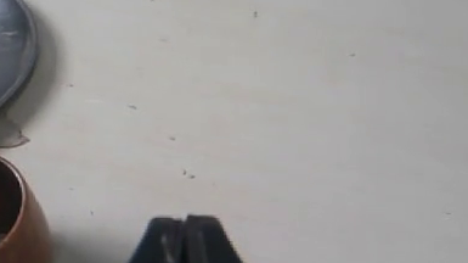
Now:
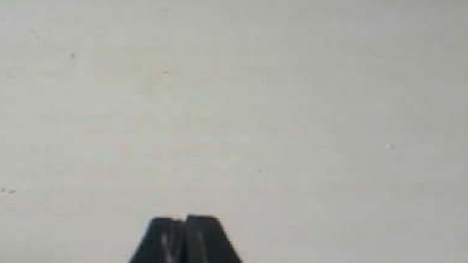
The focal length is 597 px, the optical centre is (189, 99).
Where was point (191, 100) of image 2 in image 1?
[380, 99]
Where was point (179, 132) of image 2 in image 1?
[364, 138]
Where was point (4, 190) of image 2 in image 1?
[184, 172]
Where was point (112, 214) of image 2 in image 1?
[289, 228]
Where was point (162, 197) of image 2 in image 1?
[341, 219]
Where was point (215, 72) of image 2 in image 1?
[410, 66]
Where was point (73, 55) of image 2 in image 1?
[257, 13]
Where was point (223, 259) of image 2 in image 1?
on the gripper
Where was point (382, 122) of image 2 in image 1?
out of view
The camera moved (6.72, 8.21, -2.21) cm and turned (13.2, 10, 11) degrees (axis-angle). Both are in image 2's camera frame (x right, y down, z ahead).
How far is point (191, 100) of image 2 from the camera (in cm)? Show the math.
In image 1: (380, 99)
Lens distortion: small
Corrected for the turn = (380, 99) rotated by (-13.2, -10, -11) degrees = (283, 209)
Disparity in y = 209 − 100 = 109 px
Pixels from centre = 209 − 99 = 110 px
Depth = (focal length × move down − pixels from centre × move ahead) / disparity = (597 × 8.21 − 110 × (-2.21)) / 109 = (4901.37 − (-243.1)) / 109 = 5144.47 / 109 = 47.2 cm
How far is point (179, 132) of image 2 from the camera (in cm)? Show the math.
In image 1: (364, 138)
Lens distortion: small
Corrected for the turn = (364, 138) rotated by (-13.2, -10, -11) degrees = (277, 251)
Disparity in y = 251 − 132 = 119 px
Pixels from centre = 251 − 99 = 152 px
Depth = (focal length × move down − pixels from centre × move ahead) / disparity = (597 × 8.21 − 152 × (-2.21)) / 119 = (4901.37 − (-335.92)) / 119 = 5237.29 / 119 = 44.0 cm
